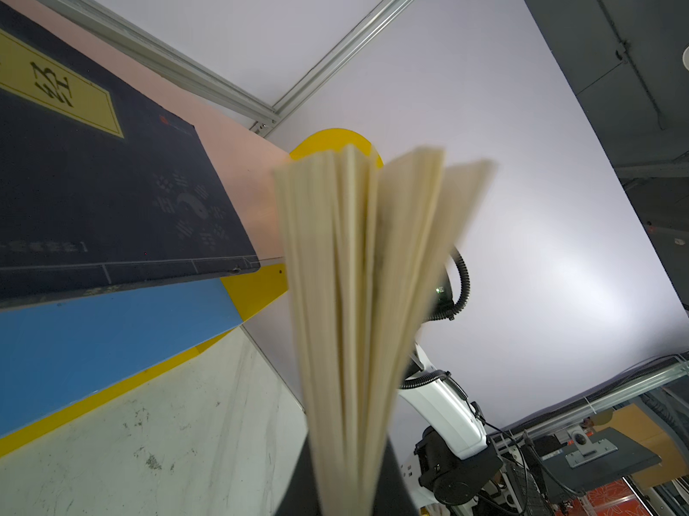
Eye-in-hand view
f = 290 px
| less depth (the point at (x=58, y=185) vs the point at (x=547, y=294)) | the point at (x=58, y=185) |
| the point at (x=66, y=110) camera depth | 14 cm |
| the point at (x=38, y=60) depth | 14 cm |
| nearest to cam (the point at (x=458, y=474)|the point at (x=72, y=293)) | the point at (x=72, y=293) |
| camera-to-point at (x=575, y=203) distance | 64 cm |
